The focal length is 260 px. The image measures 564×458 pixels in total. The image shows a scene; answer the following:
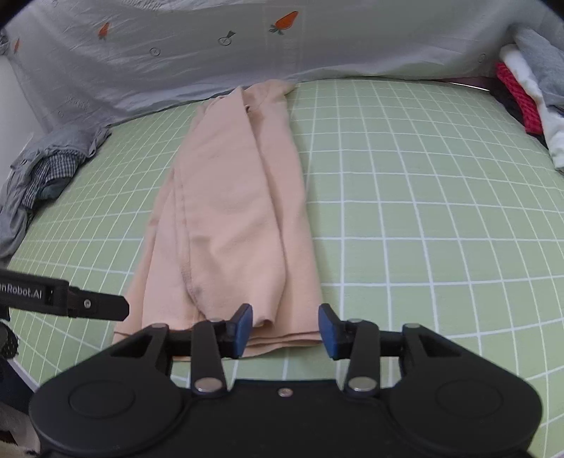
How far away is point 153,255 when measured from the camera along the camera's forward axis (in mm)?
238

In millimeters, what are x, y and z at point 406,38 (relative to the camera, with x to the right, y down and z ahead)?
(243, -421, 372)

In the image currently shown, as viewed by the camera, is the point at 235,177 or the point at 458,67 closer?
the point at 235,177

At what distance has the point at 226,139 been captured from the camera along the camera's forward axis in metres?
0.327

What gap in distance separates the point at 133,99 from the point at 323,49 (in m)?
0.540

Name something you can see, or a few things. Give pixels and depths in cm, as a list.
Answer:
- sheet [422, 211]: 24.2 cm

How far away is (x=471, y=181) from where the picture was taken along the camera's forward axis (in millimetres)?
256

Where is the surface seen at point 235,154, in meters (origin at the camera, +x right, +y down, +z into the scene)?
(-0.064, -0.110, 0.306)

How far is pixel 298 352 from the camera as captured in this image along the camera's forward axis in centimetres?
18.5

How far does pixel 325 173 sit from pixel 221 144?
14.4 centimetres

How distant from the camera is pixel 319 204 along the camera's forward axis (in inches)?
10.61

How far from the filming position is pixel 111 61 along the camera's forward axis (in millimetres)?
460

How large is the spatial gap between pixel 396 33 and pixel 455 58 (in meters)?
0.137

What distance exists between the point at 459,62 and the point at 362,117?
12.20 inches

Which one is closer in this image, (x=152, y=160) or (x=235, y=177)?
(x=235, y=177)

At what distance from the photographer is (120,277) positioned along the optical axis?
0.257m

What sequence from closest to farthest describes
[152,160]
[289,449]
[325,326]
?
1. [289,449]
2. [325,326]
3. [152,160]

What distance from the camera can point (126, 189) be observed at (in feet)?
1.200
